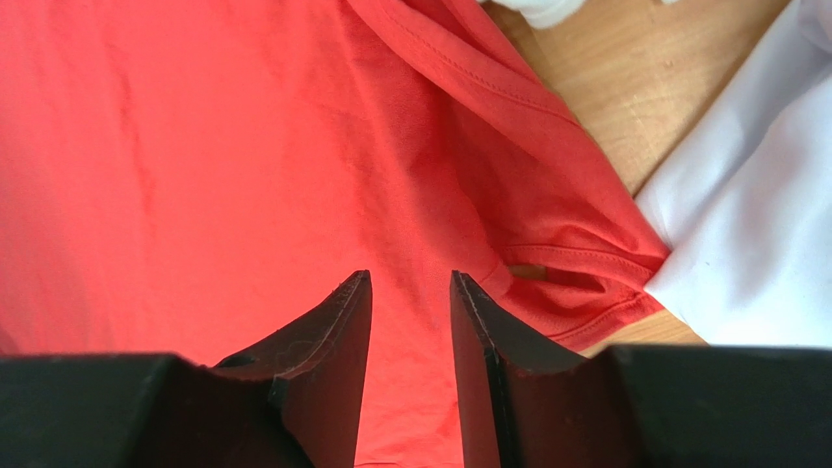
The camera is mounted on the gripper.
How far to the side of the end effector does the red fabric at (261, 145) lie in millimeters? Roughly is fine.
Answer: left by 85
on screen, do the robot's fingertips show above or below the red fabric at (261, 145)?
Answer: Below.
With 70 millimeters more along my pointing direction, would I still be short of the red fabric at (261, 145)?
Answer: Yes.
